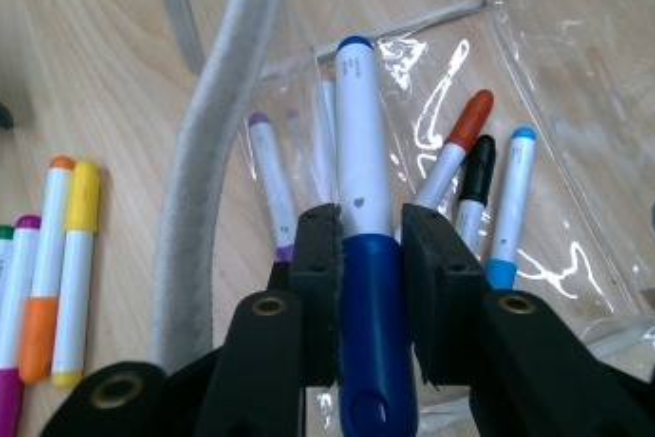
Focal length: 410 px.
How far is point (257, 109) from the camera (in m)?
0.28
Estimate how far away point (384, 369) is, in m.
0.09
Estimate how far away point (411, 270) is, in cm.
9.7
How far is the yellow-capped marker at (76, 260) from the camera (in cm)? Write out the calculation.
Physical size ≈ 13.3 cm
Edges: (65, 387), (86, 160)
Apparent size = √((86 - 65)² + (387 - 160)²) = 228 px
Distance from the camera = focal length × physical size / apparent size = 410 × 13.3 / 228 = 23.9 cm
